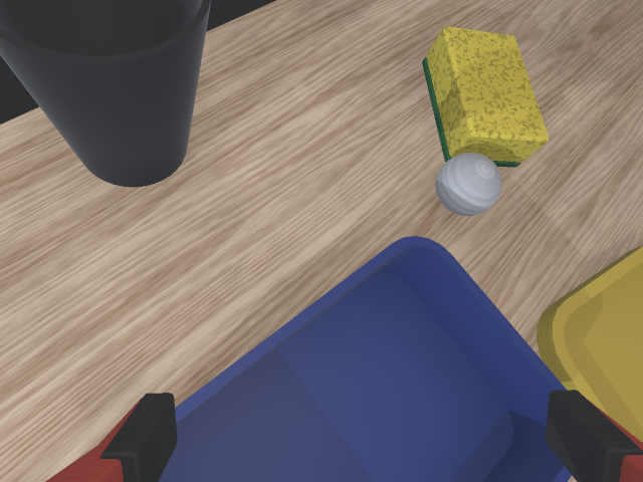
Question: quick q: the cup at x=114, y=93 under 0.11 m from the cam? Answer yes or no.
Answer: no

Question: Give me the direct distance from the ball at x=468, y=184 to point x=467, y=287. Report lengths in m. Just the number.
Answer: 0.072

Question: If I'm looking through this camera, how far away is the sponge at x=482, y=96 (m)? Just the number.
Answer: 0.287

